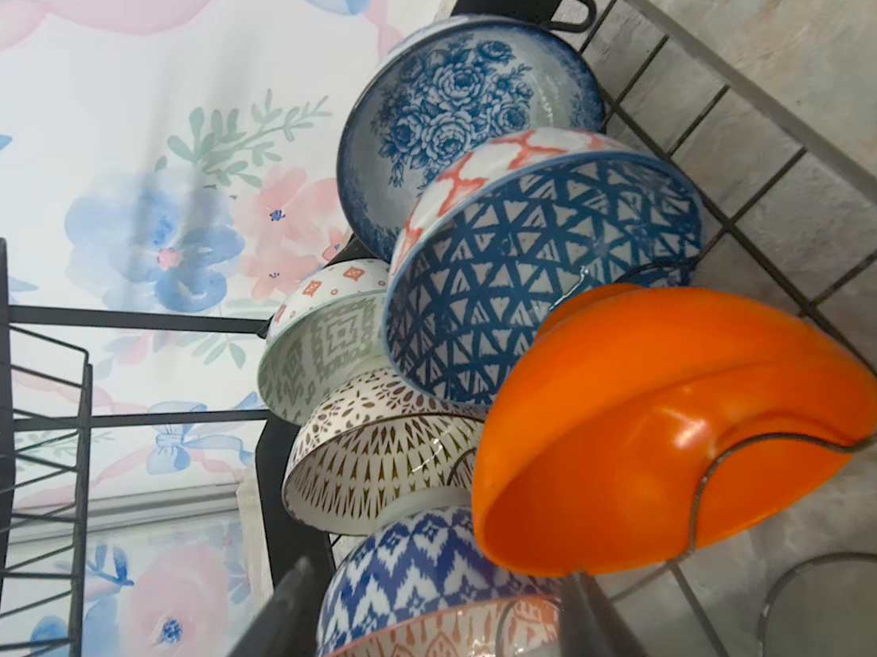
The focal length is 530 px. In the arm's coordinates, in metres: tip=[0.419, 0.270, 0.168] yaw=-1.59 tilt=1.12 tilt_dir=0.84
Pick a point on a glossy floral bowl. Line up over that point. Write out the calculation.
Glossy floral bowl: pixel (485, 76)
Spot straight below the gripper: (819, 502)
Offset right in the image: about -0.099 m
Offset up in the image: about 0.174 m
Image right, in the arm's axes = (cos(yaw), sin(yaw)) = (cos(-1.59), sin(-1.59)) = (-0.019, -1.000)
Image up, in the arm's axes = (-sin(yaw), cos(yaw)) = (1.000, -0.019)
Move = offset right * image right + offset up * image up = -0.099 * (-0.019, -1.000) + 0.174 * (1.000, -0.019) = (0.176, 0.096) m
Goal = tip + move = (0.419, 0.270) + (0.176, 0.096) = (0.595, 0.366) m
Length of the move = sqrt(0.176^2 + 0.096^2) = 0.200 m
Lined up before moving (within 0.02 m)? 0.200 >= 0.02, so no
